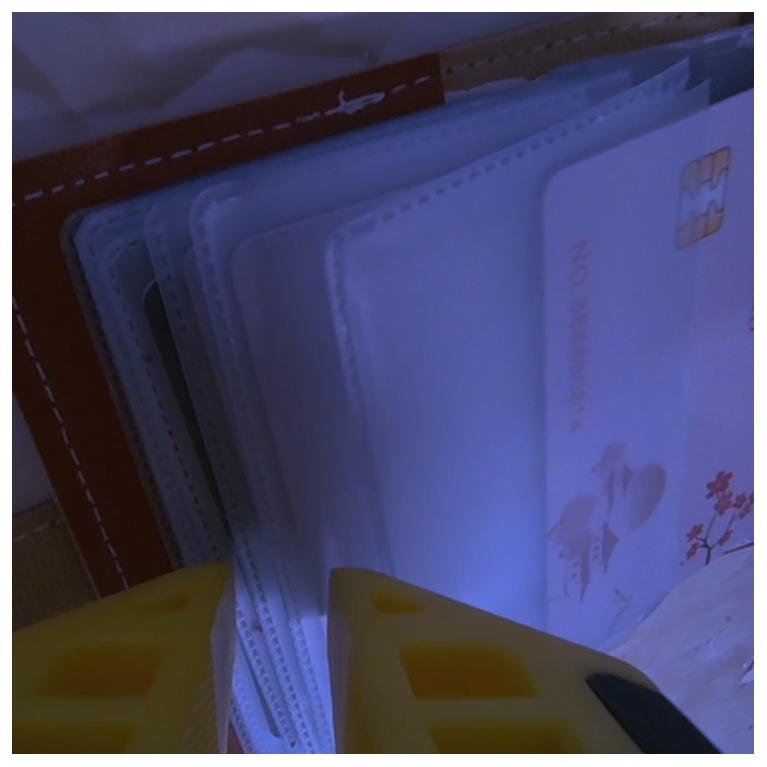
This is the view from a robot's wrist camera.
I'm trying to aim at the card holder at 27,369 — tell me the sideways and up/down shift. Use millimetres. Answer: left by 28 millimetres; up by 35 millimetres
